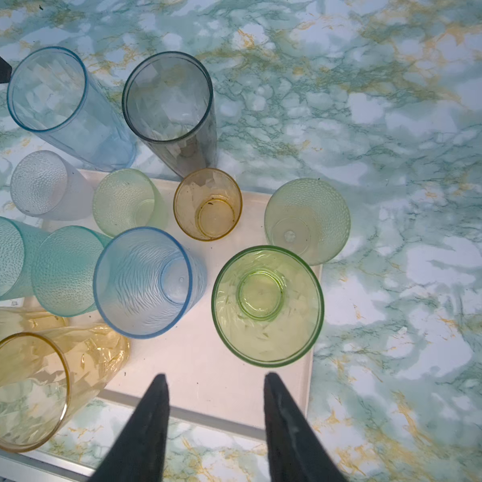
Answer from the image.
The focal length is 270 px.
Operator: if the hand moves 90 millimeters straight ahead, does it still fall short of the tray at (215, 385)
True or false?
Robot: True.
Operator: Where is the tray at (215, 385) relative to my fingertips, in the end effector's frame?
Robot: Right by 4 millimeters, down by 216 millimeters, forward by 154 millimeters.
